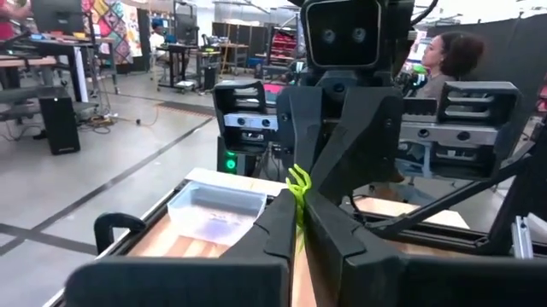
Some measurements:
> Let me know the depth of pixel (x=47, y=169).
2.50 metres
> How far are pixel (x=47, y=169) and pixel (x=334, y=287) from each other?
3.21 metres
> How much extra distance from the camera does pixel (x=185, y=17) have compared with pixel (x=33, y=245)?
3.66 metres
> Give me the range from the camera to pixel (x=193, y=99).
5.31 metres
> what is distance of pixel (x=145, y=153) to the camera
2.99 metres
